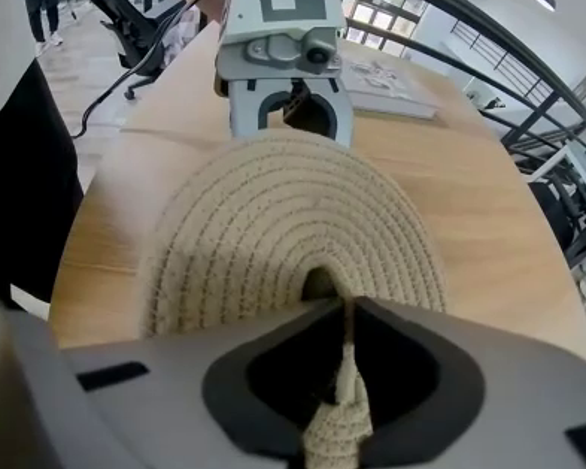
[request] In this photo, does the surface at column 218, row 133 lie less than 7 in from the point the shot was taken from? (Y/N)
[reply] N.
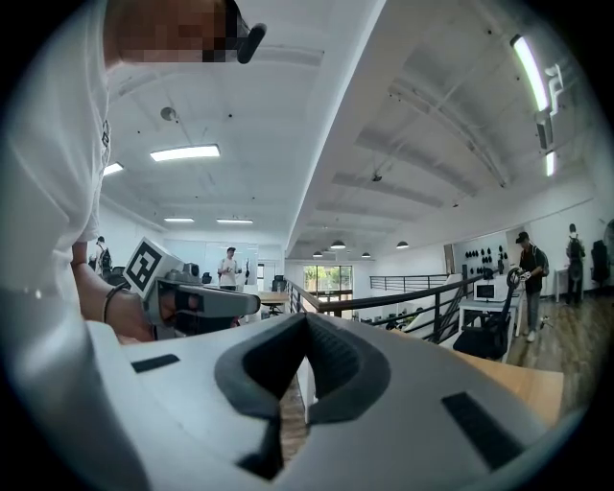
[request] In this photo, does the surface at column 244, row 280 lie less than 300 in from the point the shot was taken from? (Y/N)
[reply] Y.
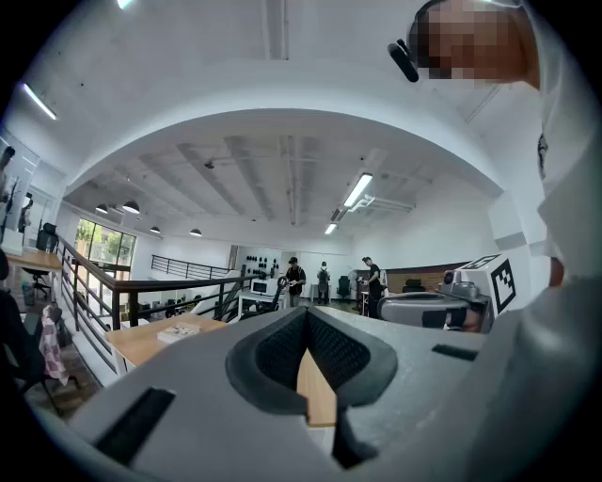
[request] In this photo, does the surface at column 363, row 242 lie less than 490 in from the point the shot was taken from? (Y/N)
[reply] Y.
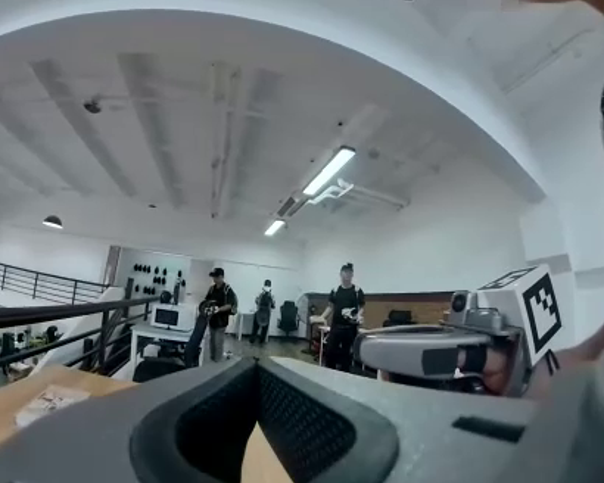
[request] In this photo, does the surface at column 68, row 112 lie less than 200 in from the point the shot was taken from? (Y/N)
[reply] Y.
